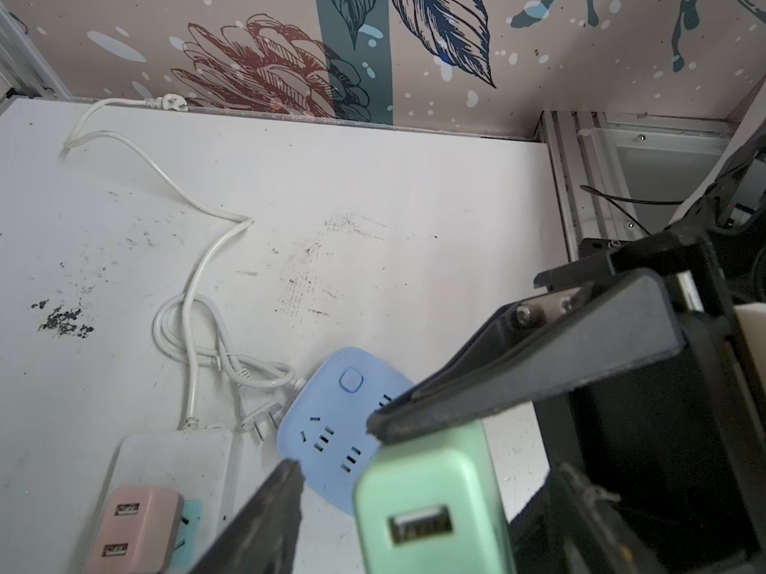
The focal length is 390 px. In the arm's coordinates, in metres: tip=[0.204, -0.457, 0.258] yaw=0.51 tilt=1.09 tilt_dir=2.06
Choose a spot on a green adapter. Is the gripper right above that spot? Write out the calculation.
Green adapter: pixel (430, 516)
Where the gripper would land: (419, 477)
Gap right in the image ≈ 0.002 m
Gap up in the image ≈ -0.009 m
Image right, in the arm's axes = (cos(yaw), sin(yaw)) = (cos(0.51), sin(0.51)) = (0.873, 0.488)
Image up, in the arm's axes = (-sin(yaw), cos(yaw)) = (-0.488, 0.873)
Move = gap right × image right + gap up × image up = 0.002 × (0.873, 0.488) + (-0.009) × (-0.488, 0.873) = (0.006, -0.007) m
Target = tip + move = (0.204, -0.457) + (0.006, -0.007) = (0.210, -0.464) m
Length of the move = √(0.006² + (-0.007)²) = 0.009 m
Lined up (within 0.02 m)? 0.009 < 0.02, so yes
